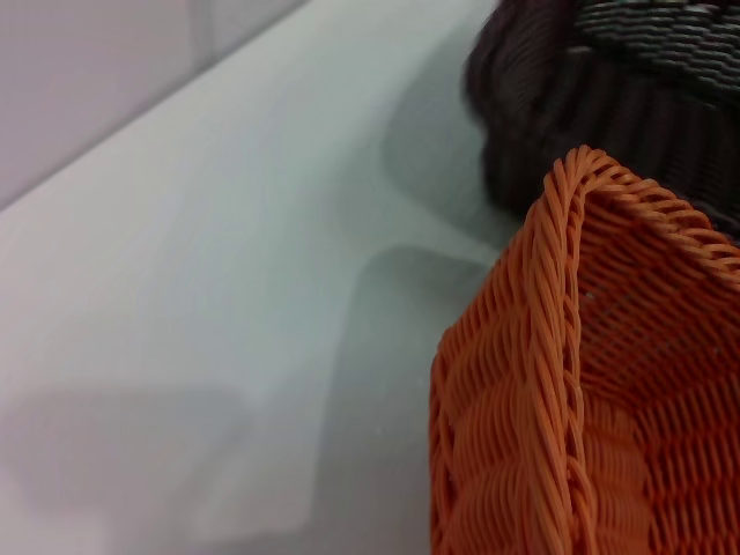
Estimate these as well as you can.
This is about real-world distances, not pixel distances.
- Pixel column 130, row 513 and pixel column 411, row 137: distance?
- 264 mm
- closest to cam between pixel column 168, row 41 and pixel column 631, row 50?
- pixel column 168, row 41
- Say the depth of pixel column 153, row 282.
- 370 mm
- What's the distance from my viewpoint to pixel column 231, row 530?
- 312 mm
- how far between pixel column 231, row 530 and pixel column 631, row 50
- 431 mm
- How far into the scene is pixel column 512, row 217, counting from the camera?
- 414 mm
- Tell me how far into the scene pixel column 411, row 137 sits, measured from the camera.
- 437 mm
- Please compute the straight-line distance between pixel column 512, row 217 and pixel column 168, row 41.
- 217 mm
